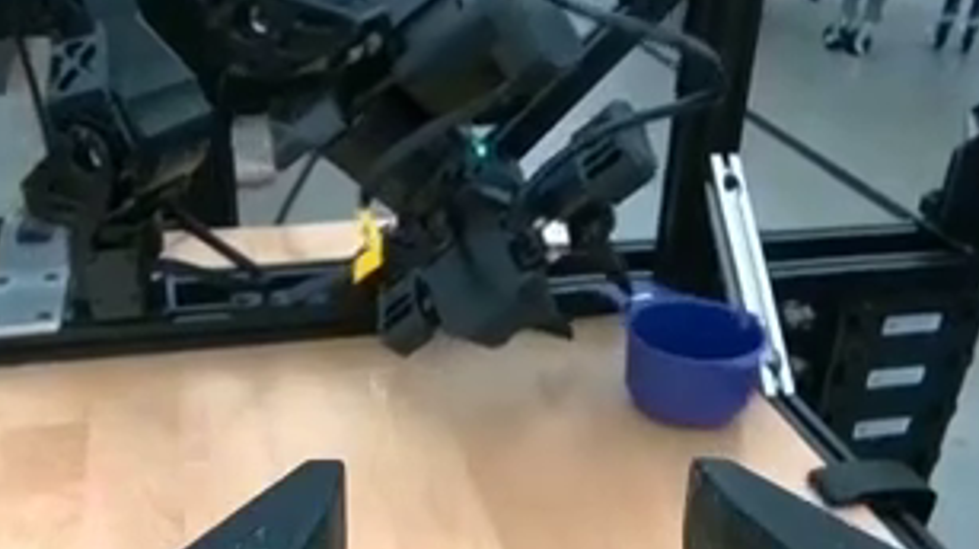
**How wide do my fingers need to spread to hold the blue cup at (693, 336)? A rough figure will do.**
The blue cup at (693, 336) is roughly 7cm across.

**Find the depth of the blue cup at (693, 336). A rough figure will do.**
The blue cup at (693, 336) appears at a camera distance of 60cm.

